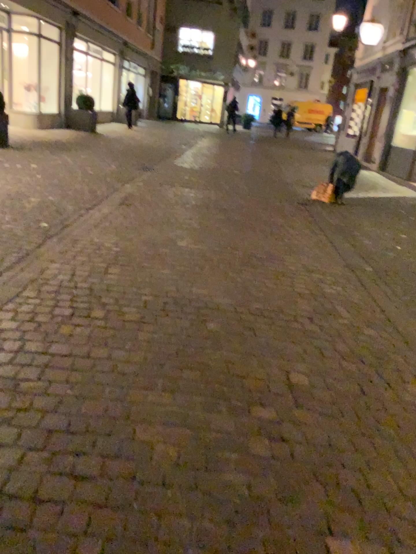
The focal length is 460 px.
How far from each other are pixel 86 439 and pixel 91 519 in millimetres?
373

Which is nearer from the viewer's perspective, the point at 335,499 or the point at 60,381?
the point at 335,499

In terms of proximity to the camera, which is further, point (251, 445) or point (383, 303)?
point (383, 303)

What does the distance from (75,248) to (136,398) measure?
7.23ft

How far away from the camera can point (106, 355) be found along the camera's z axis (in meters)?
2.34

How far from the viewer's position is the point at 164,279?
136 inches

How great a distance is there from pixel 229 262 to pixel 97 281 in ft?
4.15

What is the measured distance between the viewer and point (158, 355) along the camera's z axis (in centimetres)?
239

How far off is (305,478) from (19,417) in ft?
3.79

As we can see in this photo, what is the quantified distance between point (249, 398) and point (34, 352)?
1096 millimetres

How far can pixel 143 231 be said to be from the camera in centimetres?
461

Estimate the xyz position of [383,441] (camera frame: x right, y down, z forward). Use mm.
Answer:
(777, 753, 2012)

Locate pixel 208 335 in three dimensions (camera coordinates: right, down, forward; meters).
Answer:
(0.00, 0.38, 2.68)

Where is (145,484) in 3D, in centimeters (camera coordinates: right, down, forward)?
(-22, 74, 159)

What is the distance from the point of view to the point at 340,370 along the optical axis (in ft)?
8.32

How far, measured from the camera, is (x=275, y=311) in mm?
3152

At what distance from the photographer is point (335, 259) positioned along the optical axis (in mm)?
4688

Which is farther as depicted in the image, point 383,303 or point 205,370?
point 383,303

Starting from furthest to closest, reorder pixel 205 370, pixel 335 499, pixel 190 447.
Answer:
pixel 205 370, pixel 190 447, pixel 335 499

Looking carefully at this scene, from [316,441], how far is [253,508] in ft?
1.63

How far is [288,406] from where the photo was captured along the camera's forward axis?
6.98ft

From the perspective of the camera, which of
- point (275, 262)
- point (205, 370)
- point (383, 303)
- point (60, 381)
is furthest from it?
point (275, 262)

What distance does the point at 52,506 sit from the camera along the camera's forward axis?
4.79 feet
